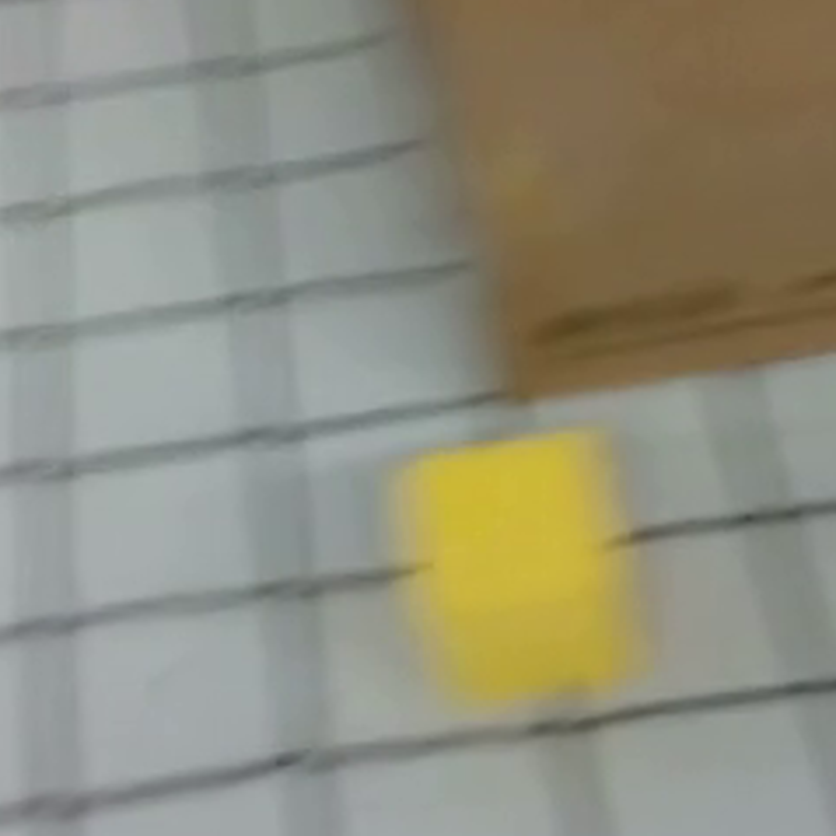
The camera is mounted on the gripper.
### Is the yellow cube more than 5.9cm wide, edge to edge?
no

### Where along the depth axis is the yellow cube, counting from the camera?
38.0cm or so.

